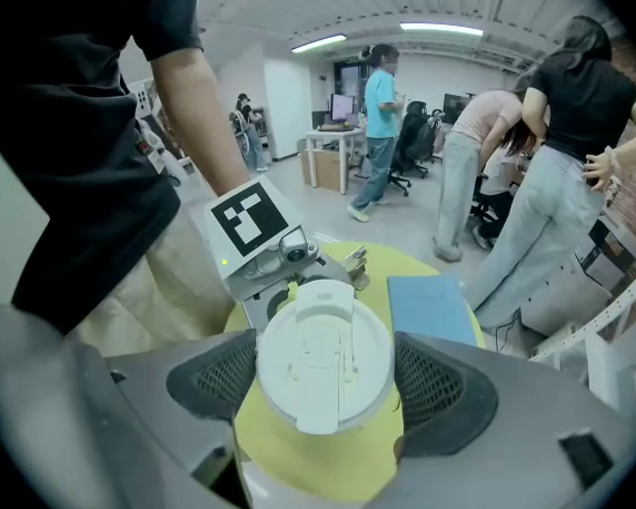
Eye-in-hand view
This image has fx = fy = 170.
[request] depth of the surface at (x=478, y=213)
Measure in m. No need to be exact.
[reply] 1.5
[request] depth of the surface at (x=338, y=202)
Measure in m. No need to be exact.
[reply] 2.1
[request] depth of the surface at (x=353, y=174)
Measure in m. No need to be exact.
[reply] 2.7
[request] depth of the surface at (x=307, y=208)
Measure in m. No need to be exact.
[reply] 2.0
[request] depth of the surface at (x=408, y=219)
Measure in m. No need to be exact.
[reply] 1.7
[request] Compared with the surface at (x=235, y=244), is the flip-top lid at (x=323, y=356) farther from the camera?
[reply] no
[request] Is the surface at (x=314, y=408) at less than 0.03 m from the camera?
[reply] no
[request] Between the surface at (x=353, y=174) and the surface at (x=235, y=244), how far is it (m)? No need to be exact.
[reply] 3.0
